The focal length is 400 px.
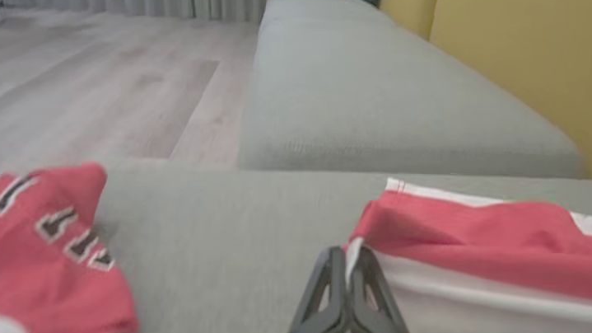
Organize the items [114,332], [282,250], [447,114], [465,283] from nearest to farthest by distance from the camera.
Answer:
1. [465,283]
2. [114,332]
3. [282,250]
4. [447,114]

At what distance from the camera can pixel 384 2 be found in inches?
85.72

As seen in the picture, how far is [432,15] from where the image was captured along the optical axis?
1.561m

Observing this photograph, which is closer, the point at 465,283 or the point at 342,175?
the point at 465,283

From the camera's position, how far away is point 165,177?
391 millimetres

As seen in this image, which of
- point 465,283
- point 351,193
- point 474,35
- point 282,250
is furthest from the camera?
point 474,35

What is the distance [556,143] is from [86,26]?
10.197ft

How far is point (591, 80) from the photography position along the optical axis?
0.671 m

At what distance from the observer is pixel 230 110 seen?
5.433ft

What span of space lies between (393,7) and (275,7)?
59.3cm

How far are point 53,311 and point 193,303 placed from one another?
0.070 metres

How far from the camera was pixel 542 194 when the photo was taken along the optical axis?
1.226 ft

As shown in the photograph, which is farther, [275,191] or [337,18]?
[337,18]

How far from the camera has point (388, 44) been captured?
1.076 meters

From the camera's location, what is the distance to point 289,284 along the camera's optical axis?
0.822ft

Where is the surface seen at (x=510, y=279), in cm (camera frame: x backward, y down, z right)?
(-10.3, 3.1, 6.0)

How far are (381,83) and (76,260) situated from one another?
60.9 cm

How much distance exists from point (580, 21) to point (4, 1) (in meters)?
4.028

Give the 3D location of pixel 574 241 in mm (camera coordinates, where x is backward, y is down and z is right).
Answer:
(-253, 51, 193)

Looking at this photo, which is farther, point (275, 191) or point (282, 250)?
point (275, 191)

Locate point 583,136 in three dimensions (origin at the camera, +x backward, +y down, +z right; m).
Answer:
(-0.676, -0.059, 0.515)

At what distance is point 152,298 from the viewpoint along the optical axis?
0.242m

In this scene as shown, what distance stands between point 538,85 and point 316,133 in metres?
0.550
